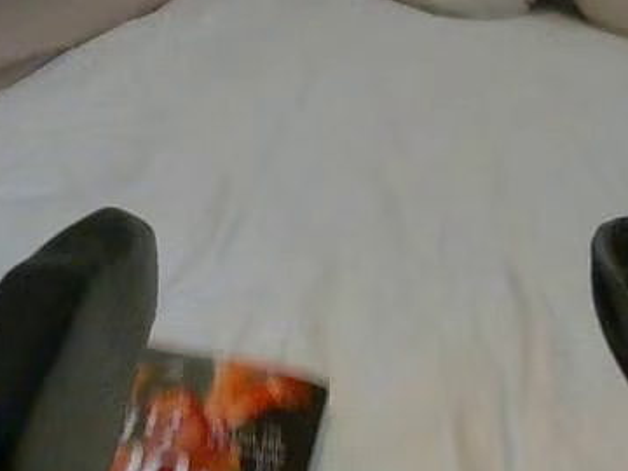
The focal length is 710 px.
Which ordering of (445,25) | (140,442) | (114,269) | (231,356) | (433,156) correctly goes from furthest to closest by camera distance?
(445,25) → (433,156) → (231,356) → (140,442) → (114,269)

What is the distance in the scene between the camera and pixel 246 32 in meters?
0.806

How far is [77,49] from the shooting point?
2.336ft

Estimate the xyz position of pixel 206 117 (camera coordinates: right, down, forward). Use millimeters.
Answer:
(-92, -100, 606)

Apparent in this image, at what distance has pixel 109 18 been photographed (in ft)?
2.551

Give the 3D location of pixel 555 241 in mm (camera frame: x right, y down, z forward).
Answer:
(166, 5, 492)

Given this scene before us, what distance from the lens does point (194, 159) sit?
53.9 centimetres

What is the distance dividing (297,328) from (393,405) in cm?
6.9

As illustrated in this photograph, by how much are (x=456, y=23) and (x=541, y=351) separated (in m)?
0.627

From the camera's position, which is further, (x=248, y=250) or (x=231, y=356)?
(x=248, y=250)

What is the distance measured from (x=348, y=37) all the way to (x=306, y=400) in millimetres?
580

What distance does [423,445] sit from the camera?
1.069 feet

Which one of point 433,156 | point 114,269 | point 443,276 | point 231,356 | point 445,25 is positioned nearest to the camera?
point 114,269

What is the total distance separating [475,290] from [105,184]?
25.8cm

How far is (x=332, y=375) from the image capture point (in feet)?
1.169

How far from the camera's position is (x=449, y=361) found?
0.374 meters

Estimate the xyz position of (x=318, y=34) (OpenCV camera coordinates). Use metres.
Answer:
(0.005, -0.234, 0.819)

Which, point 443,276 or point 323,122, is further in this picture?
point 323,122

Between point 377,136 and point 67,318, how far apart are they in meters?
0.547

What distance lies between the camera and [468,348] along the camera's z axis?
38.5 centimetres

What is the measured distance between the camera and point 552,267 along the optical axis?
46.3 cm

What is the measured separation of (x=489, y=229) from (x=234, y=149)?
8.07 inches
